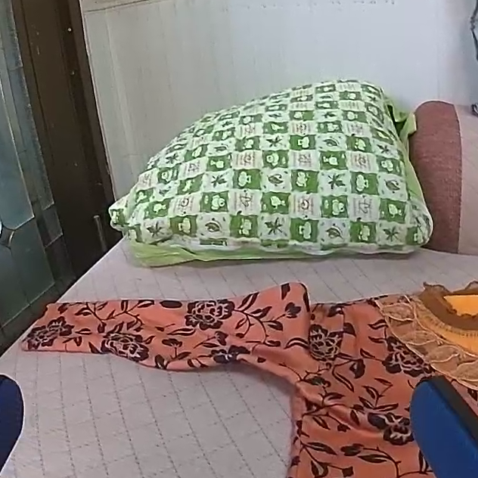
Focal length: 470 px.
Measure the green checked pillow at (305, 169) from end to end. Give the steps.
True size ~ 47.7 cm
Edges: (138, 178), (410, 164)
Size in the image = sqrt((410 - 138)**2 + (178 - 164)**2) = 272 px
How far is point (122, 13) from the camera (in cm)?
117.6
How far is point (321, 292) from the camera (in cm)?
69.7
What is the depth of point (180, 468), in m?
0.438
